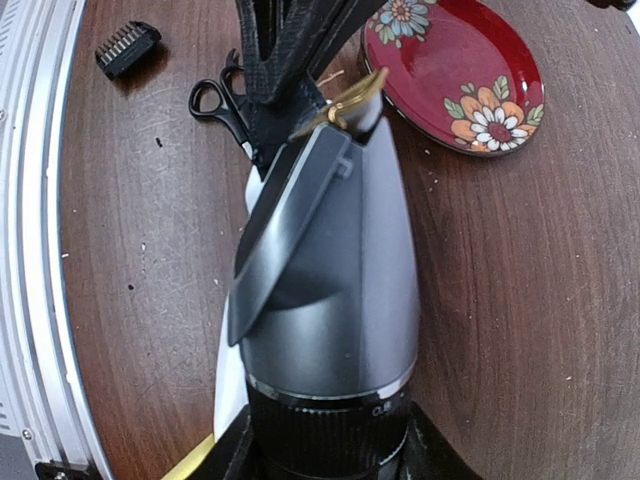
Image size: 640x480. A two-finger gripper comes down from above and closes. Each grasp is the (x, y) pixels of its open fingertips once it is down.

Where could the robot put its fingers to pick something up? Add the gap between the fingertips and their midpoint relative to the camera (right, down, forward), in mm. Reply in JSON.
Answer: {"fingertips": [[91, 91], [171, 17]], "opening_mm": 87, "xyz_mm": [-153, -146, 209]}

